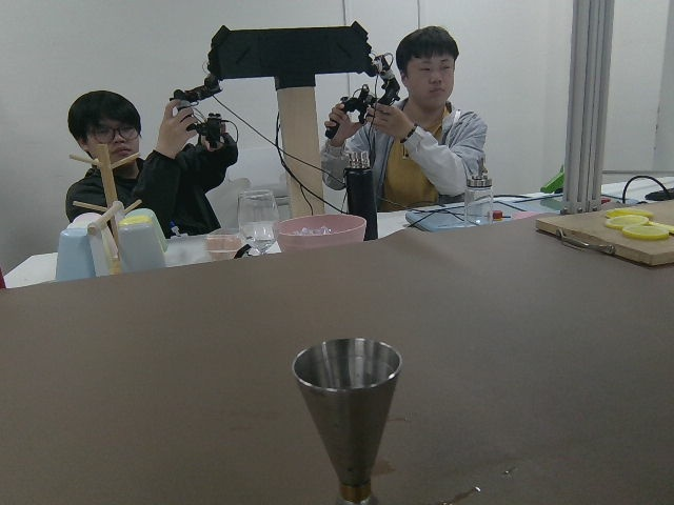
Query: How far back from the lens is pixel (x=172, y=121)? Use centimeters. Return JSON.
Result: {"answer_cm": 131.6}
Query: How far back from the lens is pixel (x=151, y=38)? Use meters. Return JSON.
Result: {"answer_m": 2.341}
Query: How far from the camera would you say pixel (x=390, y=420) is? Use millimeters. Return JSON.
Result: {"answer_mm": 360}
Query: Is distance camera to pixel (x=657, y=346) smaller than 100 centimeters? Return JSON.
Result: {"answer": true}
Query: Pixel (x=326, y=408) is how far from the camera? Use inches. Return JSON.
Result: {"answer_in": 7.7}
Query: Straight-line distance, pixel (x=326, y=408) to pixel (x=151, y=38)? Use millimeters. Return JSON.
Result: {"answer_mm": 2570}
